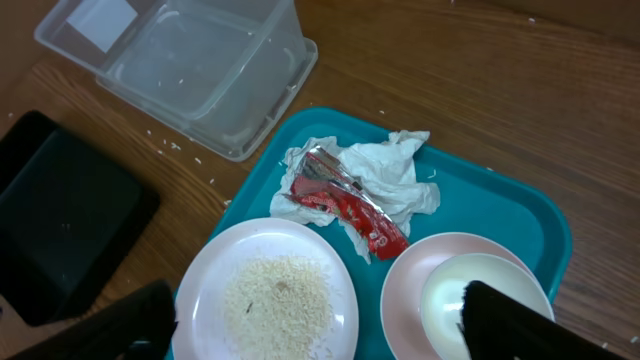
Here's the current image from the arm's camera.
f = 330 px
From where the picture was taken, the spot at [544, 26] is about 14 inches away.
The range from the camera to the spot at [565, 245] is 10 inches.
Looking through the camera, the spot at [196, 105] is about 17 inches away.
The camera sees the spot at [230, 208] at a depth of 14 inches.
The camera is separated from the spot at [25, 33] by 22 inches.
